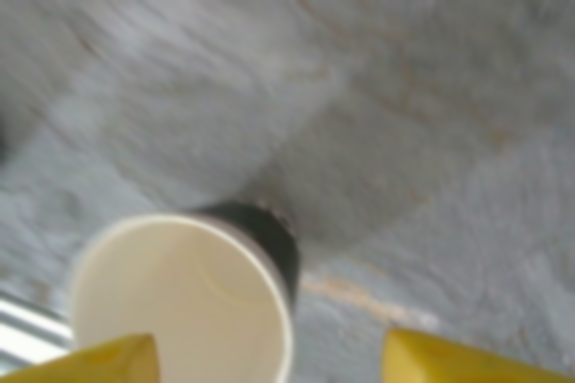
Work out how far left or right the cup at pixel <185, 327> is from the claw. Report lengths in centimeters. 4.0 centimetres to the left.
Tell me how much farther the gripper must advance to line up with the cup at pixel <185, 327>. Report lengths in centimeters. 9.8 centimetres.
